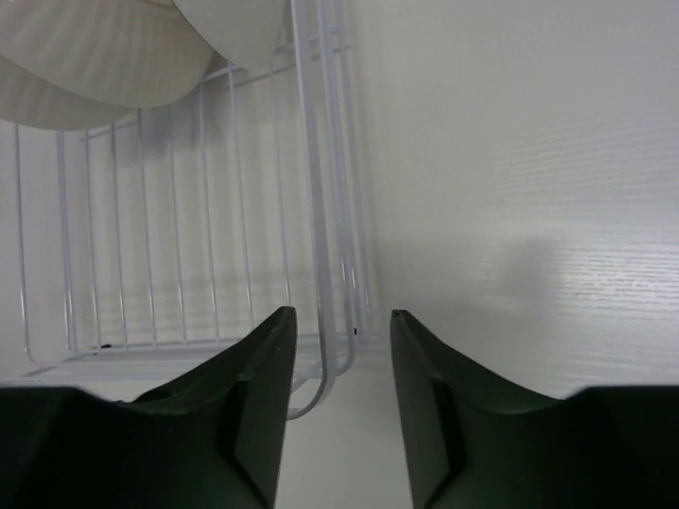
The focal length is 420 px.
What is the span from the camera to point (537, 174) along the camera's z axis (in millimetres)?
233

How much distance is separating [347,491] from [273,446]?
0.193 m

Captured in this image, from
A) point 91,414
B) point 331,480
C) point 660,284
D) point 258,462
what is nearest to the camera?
point 91,414

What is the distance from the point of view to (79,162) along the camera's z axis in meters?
0.387

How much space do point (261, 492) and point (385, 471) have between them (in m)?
0.191

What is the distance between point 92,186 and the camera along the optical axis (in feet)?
1.240

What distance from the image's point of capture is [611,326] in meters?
0.215

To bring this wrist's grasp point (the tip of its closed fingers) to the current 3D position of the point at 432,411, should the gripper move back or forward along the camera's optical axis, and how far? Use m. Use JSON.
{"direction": "back", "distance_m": 0.074}

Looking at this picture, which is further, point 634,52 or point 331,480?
point 331,480

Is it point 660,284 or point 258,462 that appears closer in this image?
point 258,462

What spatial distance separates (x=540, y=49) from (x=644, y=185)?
0.095m

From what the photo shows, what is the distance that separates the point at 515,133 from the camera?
239 millimetres

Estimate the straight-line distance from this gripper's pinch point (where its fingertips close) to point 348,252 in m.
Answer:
0.125

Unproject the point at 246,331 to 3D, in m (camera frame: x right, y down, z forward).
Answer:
(-0.073, 0.052, 0.304)

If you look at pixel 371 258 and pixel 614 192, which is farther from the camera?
pixel 371 258

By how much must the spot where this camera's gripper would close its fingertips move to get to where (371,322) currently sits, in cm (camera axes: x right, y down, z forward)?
(1.8, 1.9, 11.7)

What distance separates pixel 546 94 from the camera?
233 millimetres

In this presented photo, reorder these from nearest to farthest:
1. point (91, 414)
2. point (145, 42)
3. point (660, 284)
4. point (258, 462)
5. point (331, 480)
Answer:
point (91, 414), point (258, 462), point (660, 284), point (145, 42), point (331, 480)

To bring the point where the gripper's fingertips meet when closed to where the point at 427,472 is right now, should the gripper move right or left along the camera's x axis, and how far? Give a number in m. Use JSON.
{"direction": "right", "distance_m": 0.019}

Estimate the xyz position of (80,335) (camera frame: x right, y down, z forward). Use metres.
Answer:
(-0.241, 0.069, 0.372)

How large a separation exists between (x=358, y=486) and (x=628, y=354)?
175mm

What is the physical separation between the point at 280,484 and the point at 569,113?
0.967 feet

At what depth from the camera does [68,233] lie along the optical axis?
0.387m

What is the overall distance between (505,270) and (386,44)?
0.543 ft

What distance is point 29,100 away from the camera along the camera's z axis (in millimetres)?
234

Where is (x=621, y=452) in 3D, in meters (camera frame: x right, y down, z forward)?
(0.021, 0.015, 0.031)

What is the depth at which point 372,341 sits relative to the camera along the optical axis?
0.870 ft
